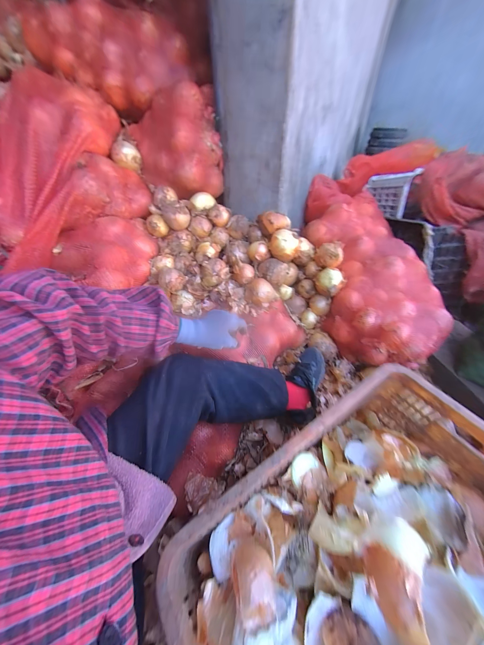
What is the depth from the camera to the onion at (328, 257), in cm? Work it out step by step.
Opposite edges: (314, 255), (343, 255)
True size parallel to the image plane: about 10.2 cm
Apparent size = 343 - 314 = 29 px
Focal length: about 220 px
Depth = focal length * true size / apparent size = 220 * 10.2 / 29 = 77.4 cm
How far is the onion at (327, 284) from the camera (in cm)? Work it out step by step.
Opposite edges: (314, 281), (344, 281)
True size parallel to the image plane: about 10.4 cm
Apparent size = 344 - 314 = 30 px
Depth = focal length * true size / apparent size = 220 * 10.4 / 30 = 76.3 cm
